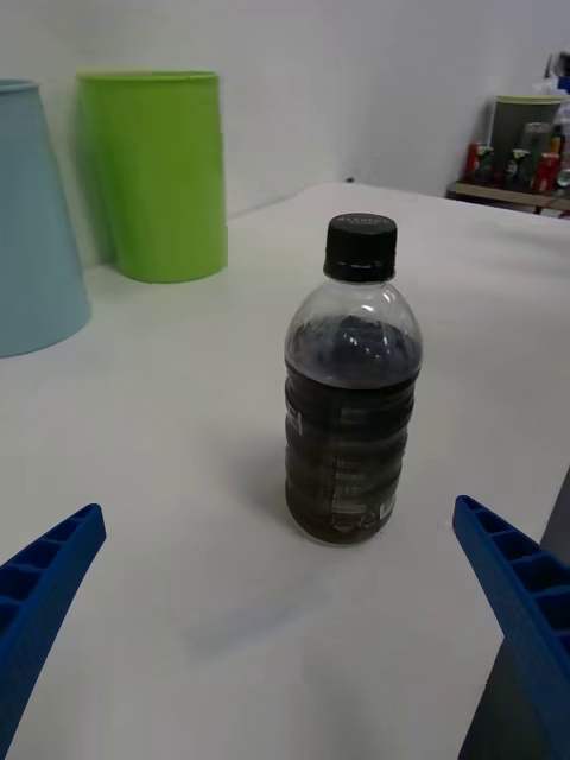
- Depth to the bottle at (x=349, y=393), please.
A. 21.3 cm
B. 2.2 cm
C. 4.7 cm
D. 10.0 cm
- A. 21.3 cm
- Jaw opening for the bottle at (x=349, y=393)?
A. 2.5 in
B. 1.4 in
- A. 2.5 in
